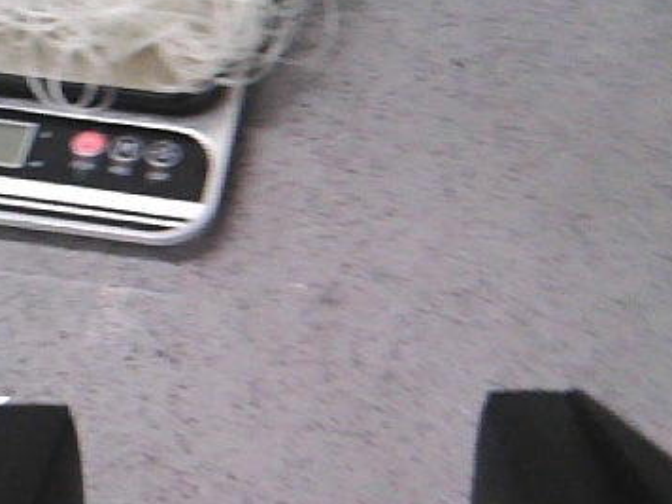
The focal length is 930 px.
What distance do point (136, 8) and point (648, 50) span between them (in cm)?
22.8

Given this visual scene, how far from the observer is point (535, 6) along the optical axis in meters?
0.43

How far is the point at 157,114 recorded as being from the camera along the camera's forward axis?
357 mm

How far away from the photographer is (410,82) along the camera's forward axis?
40.4 cm

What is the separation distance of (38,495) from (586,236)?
0.990 ft

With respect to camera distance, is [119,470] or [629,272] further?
[629,272]

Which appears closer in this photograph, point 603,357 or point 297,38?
point 603,357

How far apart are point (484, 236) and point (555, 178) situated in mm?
43

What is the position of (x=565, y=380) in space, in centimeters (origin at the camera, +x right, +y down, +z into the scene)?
(7.8, 4.4, 33.1)

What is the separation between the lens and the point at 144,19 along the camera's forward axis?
0.33 m

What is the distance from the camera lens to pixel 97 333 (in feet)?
1.08

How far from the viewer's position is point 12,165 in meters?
0.34

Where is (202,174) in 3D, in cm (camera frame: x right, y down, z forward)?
(-5.0, -2.9, 34.3)

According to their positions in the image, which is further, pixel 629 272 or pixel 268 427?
pixel 629 272

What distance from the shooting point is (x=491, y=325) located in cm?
34.0

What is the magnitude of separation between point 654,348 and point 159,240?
17.8 centimetres

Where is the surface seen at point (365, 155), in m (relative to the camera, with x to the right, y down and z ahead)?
(0.012, -0.039, 0.380)

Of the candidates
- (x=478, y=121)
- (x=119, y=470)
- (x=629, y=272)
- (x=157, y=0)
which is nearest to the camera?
(x=119, y=470)

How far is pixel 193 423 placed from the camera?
31.2 cm

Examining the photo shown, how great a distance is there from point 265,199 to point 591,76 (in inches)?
6.10

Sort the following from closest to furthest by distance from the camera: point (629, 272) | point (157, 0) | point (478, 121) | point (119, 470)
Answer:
point (119, 470) → point (157, 0) → point (629, 272) → point (478, 121)

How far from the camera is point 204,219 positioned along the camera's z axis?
334 mm

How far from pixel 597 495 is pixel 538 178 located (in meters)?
0.29
